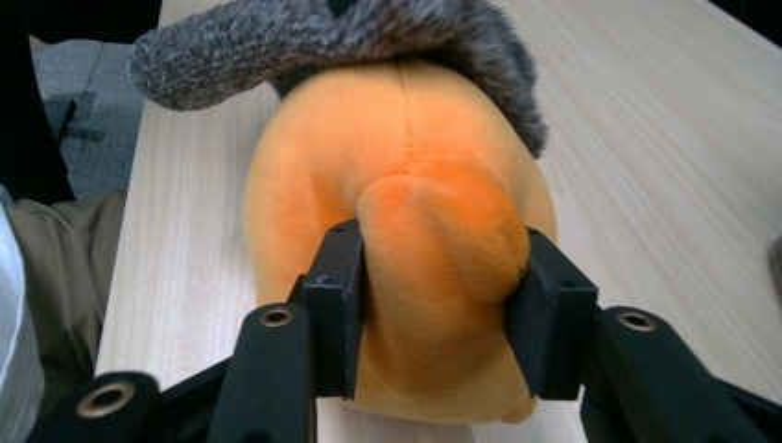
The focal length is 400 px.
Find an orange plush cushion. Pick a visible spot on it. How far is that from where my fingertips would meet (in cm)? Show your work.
Where the fingertips would meet: pixel (422, 244), depth: about 11.2 cm
Orange plush cushion: pixel (391, 150), depth: about 8.6 cm
Forward = object depth - fingertip depth = 8.6 - 11.2 = -2.6 cm
Right of the fingertips: about -0.9 cm
Down from the fingertips: about -2.2 cm
Total distance = sqrt(forward^2 + right^2 + down^2) = sqrt((-2.6)^2 + (-0.9)^2 + (-2.2)^2) = 3.5 cm
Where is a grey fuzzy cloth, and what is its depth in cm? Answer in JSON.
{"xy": [253, 41], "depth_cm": 12.9}
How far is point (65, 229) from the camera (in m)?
0.297
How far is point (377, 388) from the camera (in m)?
0.096
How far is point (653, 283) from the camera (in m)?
0.220
